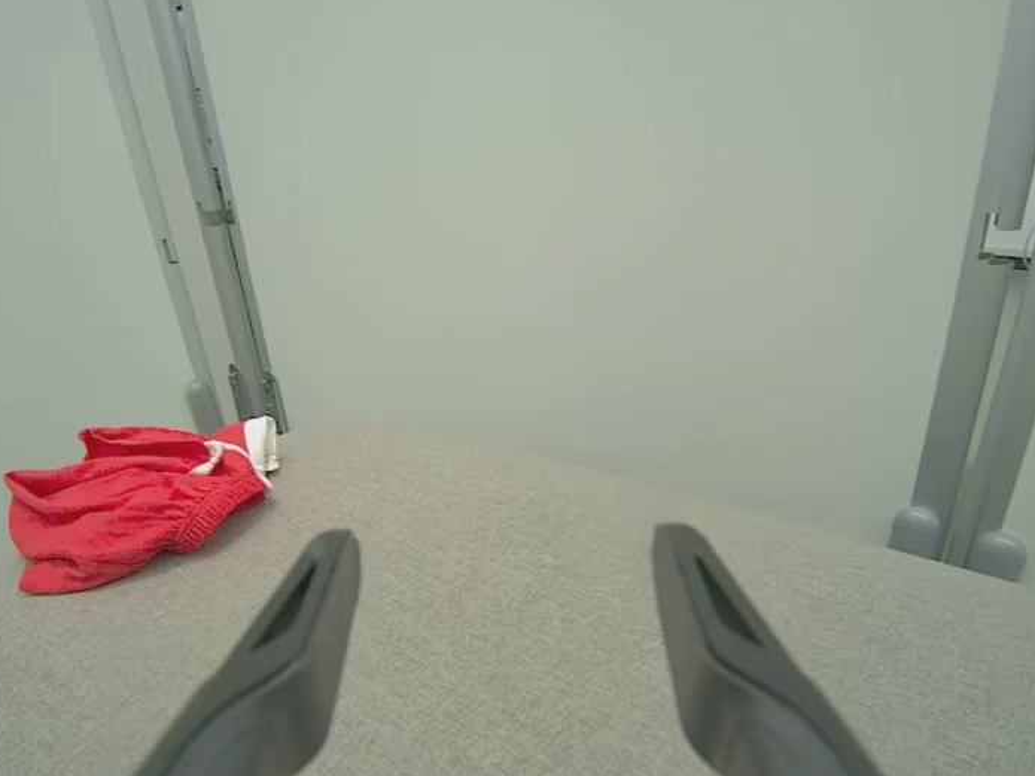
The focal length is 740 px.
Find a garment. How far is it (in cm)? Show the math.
Pixel: (128, 502)
Endpoints: (12, 539), (250, 447)
Size in the image = √((250 − 12)² + (539 − 447)²) = 255 px
True size ≈ 16.9 cm
Depth = focal length × true size / size in the image = 740 × 16.9 / 255 = 49.0 cm
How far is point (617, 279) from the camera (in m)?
0.784
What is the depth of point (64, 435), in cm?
104.1
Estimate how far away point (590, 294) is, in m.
0.813
